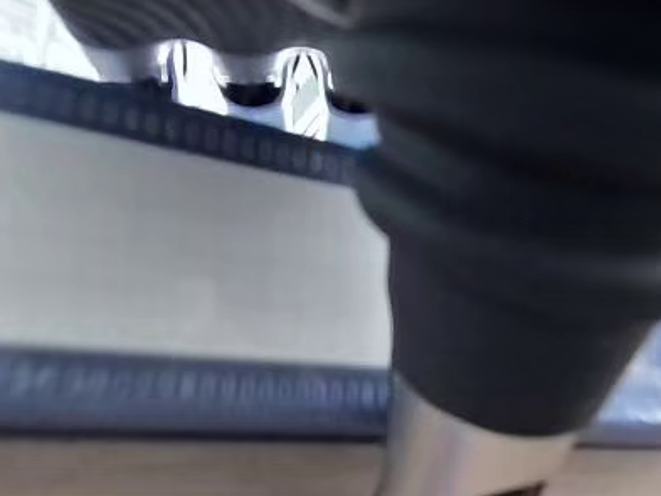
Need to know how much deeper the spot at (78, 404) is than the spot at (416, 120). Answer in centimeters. approximately 3.0 cm
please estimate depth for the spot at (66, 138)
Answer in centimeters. approximately 7.6 cm
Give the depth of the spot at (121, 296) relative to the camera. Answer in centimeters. approximately 9.8 cm
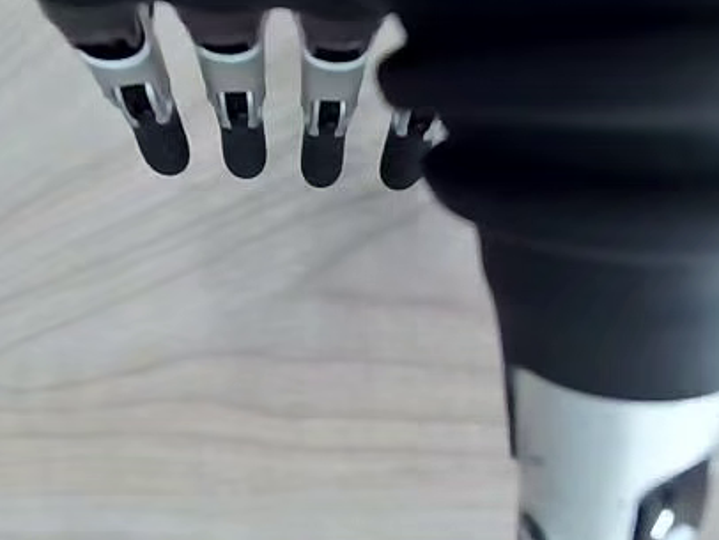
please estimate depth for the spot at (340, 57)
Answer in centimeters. approximately 12.7 cm
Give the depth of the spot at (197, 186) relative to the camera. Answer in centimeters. approximately 26.6 cm
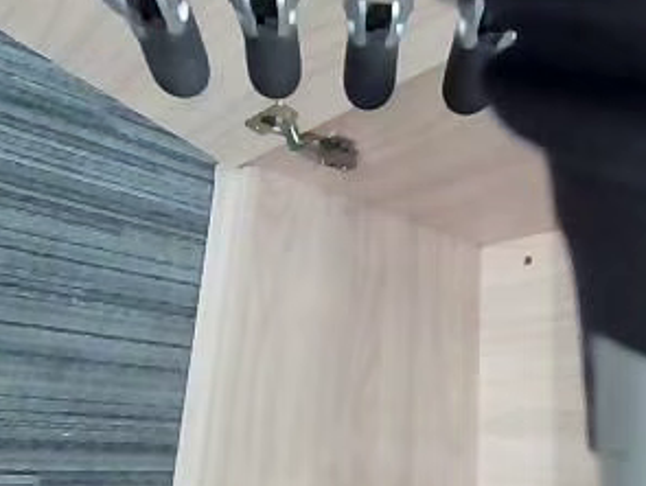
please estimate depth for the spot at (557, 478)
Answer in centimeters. approximately 67.9 cm
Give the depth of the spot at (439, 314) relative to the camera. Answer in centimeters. approximately 77.3 cm
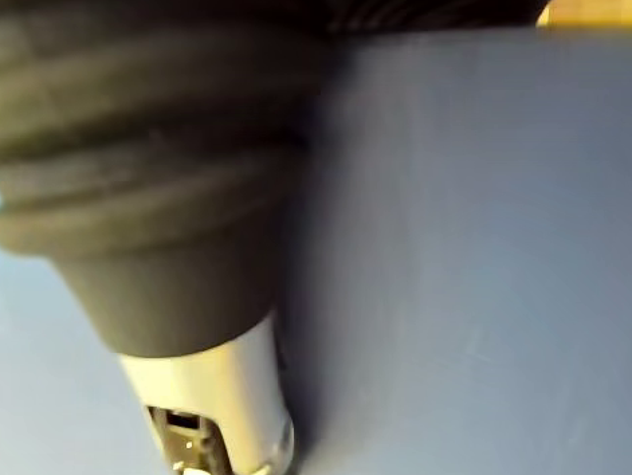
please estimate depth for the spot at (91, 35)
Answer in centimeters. approximately 6.2 cm
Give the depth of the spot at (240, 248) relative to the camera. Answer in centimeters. approximately 8.0 cm
